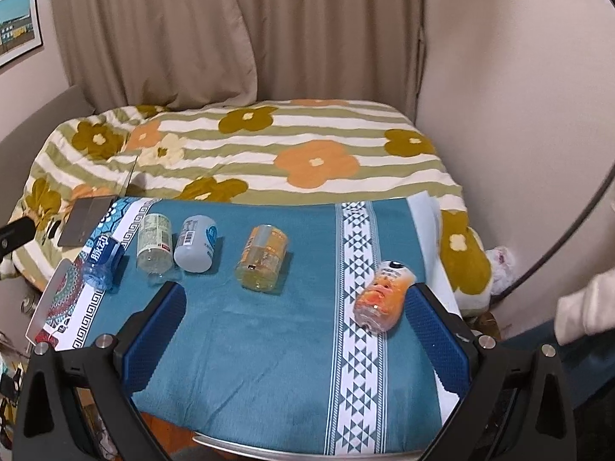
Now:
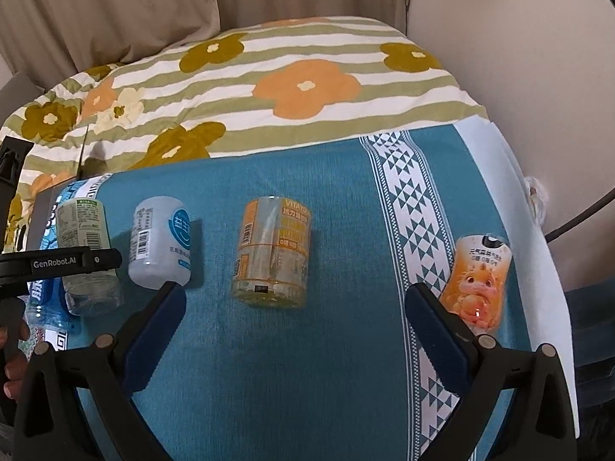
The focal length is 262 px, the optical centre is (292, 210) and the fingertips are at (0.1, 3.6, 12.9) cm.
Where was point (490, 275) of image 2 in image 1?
[389, 282]
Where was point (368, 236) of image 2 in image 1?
[324, 260]
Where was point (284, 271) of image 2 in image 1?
[267, 262]
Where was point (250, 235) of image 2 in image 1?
[252, 242]
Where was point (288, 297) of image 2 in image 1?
[266, 280]
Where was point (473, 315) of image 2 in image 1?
[372, 301]
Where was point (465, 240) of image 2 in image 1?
[381, 265]
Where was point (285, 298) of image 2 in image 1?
[265, 280]
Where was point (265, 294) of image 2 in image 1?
[254, 272]
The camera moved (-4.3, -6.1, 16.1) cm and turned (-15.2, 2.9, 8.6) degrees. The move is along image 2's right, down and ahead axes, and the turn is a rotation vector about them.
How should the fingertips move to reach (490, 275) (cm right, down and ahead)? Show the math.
Same point in image 1: (389, 282)
Lens distortion: too large to triangulate
Depth by eye ≈ 15.6 cm
Right of the camera ≈ 15.4 cm
Down from the camera ≈ 5.0 cm
From the fingertips = (right, down, depth) - fingertips = (15.4, 5.0, 15.6) - (0.1, 3.6, 12.9) = (15.3, 1.4, 2.7) cm
Would closing now pinch that exact spot? no
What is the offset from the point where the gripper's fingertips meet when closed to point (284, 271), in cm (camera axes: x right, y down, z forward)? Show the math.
Same point in image 1: (267, 262)
Lens distortion: small
Without the rotation = (267, 262) rotated by (15.2, -2.9, -8.6) degrees = (257, 196)
Parallax in y = 196 - 271 = -75 px
Pixels from centre = 196 - 210 = -14 px
Depth = (focal length × move down - pixels from centre × move ahead) / parallax = (262 × (-6.1) - (-14) × 16.1) / (-75) = (-1598.2 - (-225.4)) / (-75) = -1372.8 / (-75) = 18.3 cm
Right of the camera = (x - centre x) × depth / focal length = (284 - 292) × 18.3 / 262 = -0.6 cm
Down from the camera = (y - centre y) × depth / focal length = (271 - 210) × 18.3 / 262 = 4.3 cm
From the fingertips = (right, down, depth) - fingertips = (-0.6, 4.3, 18.3) - (0.1, 3.6, 12.9) = (-0.7, 0.7, 5.4) cm
Would closing now pinch that exact spot? no
